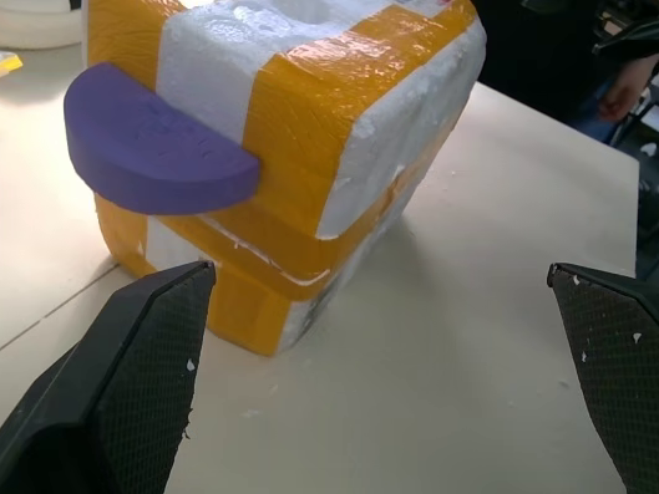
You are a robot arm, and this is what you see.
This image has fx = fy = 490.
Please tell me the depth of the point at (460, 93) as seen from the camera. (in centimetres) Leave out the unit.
30.4
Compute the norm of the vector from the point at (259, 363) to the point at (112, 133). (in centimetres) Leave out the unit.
17.6
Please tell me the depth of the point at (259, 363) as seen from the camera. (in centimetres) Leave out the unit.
31.9
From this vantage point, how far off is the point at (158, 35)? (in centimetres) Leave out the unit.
20.4
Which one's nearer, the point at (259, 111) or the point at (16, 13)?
point at (259, 111)
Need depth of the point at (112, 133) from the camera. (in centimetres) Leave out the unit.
20.0
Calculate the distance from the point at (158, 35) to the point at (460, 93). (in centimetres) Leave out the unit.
18.4
